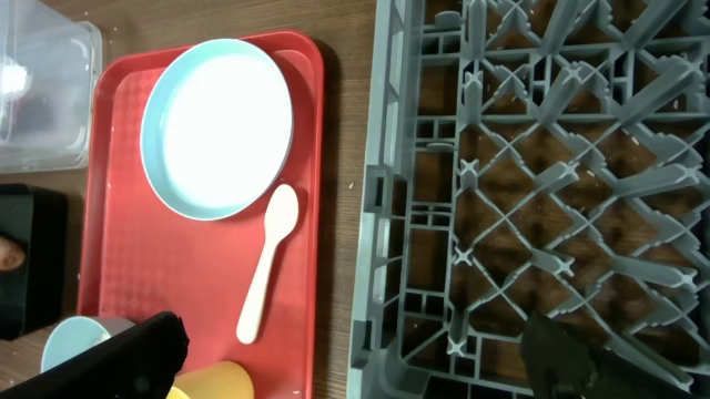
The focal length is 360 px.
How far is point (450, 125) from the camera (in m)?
0.298
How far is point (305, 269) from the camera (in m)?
0.338
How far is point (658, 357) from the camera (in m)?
0.199
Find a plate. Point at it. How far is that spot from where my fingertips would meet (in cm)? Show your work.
Where the fingertips would meet: pixel (350, 330), depth ≈ 9.5 cm
Plate: pixel (219, 128), depth ≈ 38.2 cm
Forward = object depth - fingertip depth = 38.2 - 9.5 = 28.7 cm
Right of the fingertips ≈ -14.0 cm
Down from the fingertips ≈ -11.0 cm
Distance = √(forward² + right² + down²) = √(28.7² + (-14.0)² + (-11.0)²) = 33.8 cm
